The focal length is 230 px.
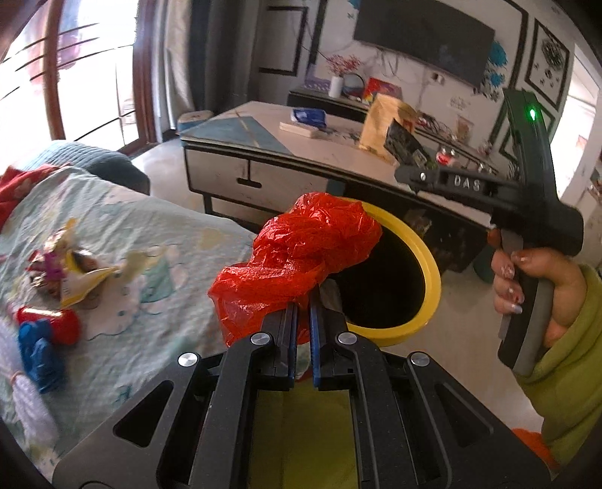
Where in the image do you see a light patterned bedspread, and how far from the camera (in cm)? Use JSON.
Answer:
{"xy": [150, 225], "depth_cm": 23.3}

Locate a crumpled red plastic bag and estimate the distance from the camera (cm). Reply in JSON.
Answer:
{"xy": [301, 248], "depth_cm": 12.1}

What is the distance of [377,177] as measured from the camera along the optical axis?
72.1cm

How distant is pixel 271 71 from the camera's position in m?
1.940

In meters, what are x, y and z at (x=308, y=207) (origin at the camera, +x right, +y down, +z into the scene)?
(0.005, -0.021, 0.152)

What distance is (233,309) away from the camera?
0.114 meters

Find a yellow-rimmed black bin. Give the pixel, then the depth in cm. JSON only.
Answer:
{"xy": [432, 278], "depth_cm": 32.7}

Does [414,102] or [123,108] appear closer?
[123,108]

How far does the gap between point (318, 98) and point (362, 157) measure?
3.966ft

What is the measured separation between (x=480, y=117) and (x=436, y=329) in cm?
206.2

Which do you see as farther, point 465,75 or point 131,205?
point 465,75

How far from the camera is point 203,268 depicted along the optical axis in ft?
0.686

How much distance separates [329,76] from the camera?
1.821 m

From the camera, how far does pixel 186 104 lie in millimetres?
1521

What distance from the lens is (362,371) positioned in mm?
60

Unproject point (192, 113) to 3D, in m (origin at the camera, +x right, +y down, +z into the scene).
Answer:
(-0.901, -1.042, 1.560)

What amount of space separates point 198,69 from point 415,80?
6.363ft

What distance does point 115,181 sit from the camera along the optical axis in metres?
0.571

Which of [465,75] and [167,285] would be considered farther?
[465,75]

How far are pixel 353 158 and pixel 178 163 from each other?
133.4 centimetres
